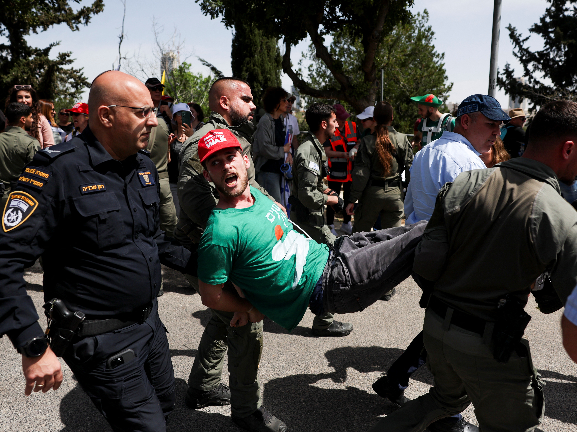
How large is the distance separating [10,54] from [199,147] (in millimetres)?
27751

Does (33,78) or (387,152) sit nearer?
(387,152)

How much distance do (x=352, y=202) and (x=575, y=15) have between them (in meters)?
17.6

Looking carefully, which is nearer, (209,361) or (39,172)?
(39,172)

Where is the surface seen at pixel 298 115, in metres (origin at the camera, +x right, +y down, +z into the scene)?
(0.60, -6.19, 27.35)

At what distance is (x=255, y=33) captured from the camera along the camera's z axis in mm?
21233

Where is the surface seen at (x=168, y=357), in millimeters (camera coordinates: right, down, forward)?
(-625, 738, 2301)

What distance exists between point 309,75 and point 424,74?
6.92 m

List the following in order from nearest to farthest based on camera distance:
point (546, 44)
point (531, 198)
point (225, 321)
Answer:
point (531, 198)
point (225, 321)
point (546, 44)

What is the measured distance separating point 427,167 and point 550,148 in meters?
0.92

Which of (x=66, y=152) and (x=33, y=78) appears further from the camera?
(x=33, y=78)

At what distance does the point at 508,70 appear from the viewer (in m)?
18.6

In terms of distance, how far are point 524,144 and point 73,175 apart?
5945 mm

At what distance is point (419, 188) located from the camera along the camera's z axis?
2779 millimetres

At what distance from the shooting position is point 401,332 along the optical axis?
433 cm

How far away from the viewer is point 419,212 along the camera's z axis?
2.78m

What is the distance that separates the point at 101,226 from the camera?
1.86m

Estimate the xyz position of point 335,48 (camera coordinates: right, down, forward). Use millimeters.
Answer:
(2685, -9576, 25377)

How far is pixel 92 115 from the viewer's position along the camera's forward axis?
2.01 metres

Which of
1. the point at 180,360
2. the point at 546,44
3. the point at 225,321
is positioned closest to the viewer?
the point at 225,321

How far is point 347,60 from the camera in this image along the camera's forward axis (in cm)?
2543

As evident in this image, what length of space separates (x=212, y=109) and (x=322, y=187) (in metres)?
1.67

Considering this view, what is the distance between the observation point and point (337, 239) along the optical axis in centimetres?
250
